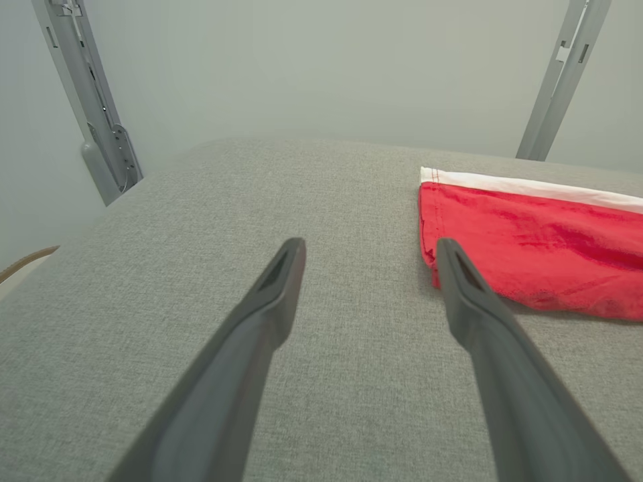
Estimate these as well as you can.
> Along the viewing direction, how far away is the spot at pixel (x=398, y=148)? (in cm) Round it.
45
> How far into the scene is the spot at pixel (x=458, y=21), counting from the camera? (in cm) Round it.
58
> In this picture, how far from the camera is the spot at pixel (x=122, y=244)? (in cm) Round it.
30
> Where along the depth axis is the spot at pixel (x=64, y=346), counting from the camera? (in cm) Round it.
22
> How far from the camera would you say the spot at pixel (x=628, y=144) is? (in cm) Round it.
65
> which of the spot at pixel (x=301, y=222) and the spot at pixel (x=144, y=41) does the camera see from farther away
spot at pixel (x=144, y=41)
